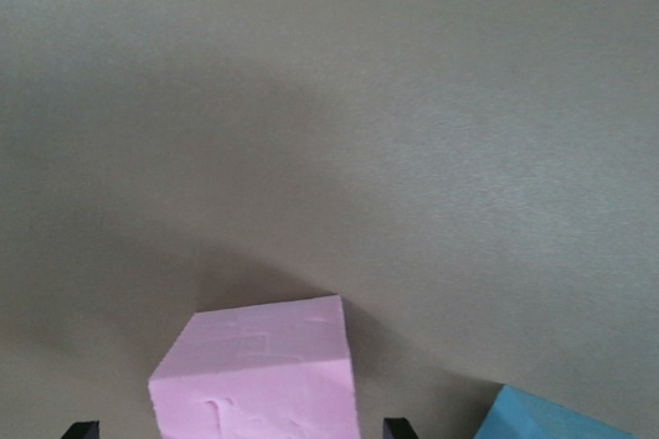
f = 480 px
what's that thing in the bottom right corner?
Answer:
it's a blue block, only partly in view.
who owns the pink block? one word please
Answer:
unknown
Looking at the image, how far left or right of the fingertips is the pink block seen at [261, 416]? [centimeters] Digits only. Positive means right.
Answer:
+0.7
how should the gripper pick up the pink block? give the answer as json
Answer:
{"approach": "from above, one finger on each side", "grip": "gentle", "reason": "the surface looks soft and already has dents"}
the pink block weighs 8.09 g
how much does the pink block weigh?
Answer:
8.09 g
